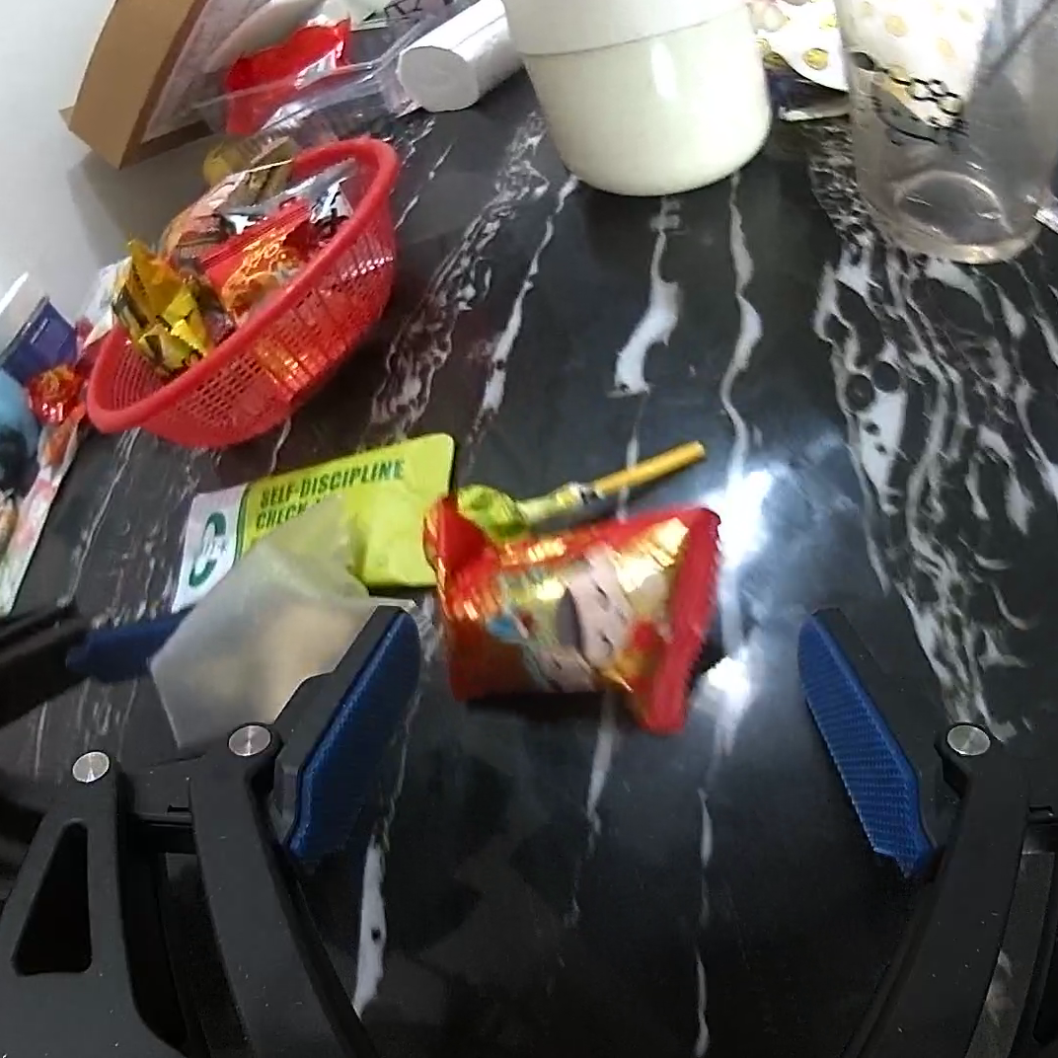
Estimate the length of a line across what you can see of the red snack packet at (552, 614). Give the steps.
True span ≈ 5.5 cm
Endpoints: (442, 610), (710, 621)
Span in pixels = sqrt((710 - 442)^2 + (621 - 610)^2) = 268 px
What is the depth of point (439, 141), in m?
0.36
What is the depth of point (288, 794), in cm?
6.3
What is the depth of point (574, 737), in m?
0.13
